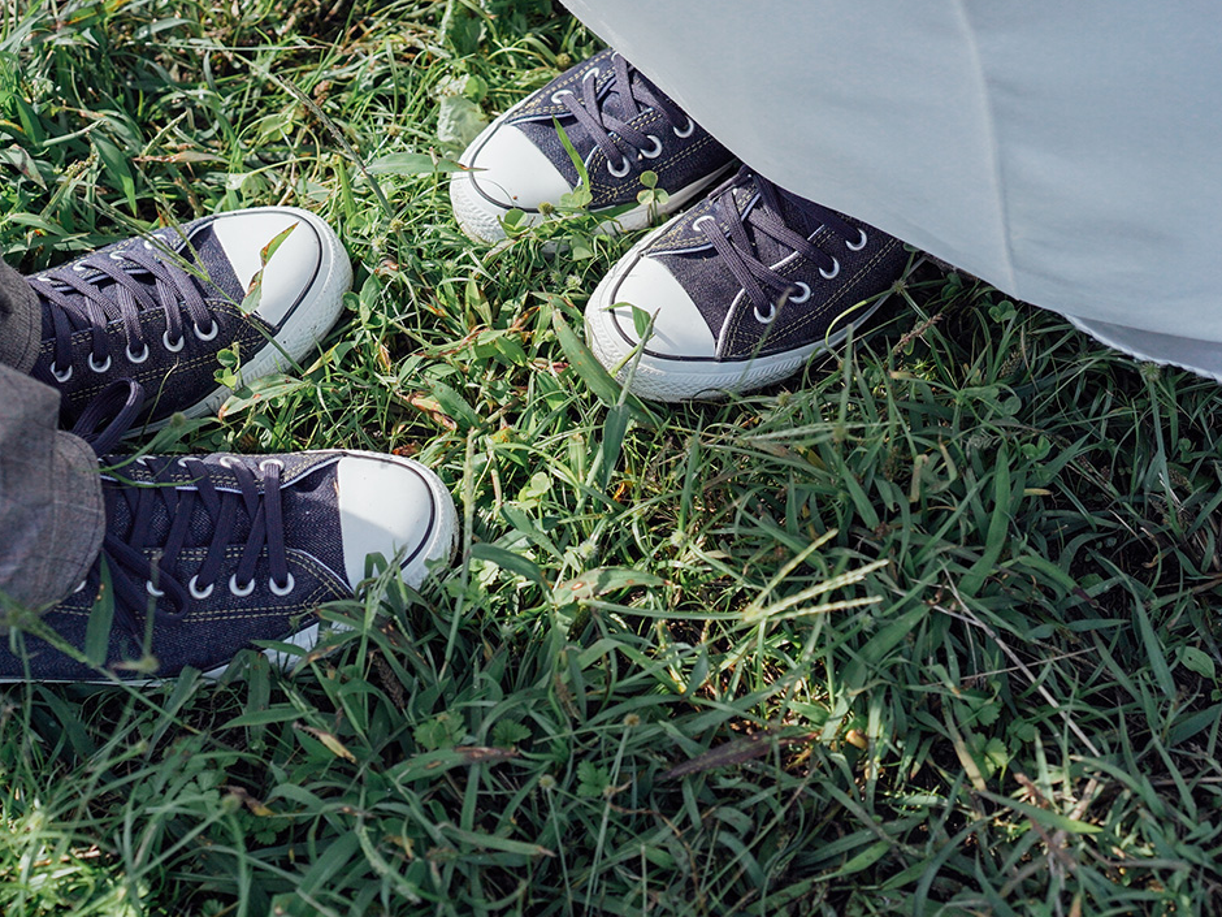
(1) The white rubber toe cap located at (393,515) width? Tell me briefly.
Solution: 6.9 centimetres
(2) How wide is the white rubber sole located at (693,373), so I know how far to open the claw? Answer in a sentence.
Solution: I'd put it at 8.7 centimetres.
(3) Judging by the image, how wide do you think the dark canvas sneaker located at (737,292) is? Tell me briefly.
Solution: Close to 10.1 centimetres.
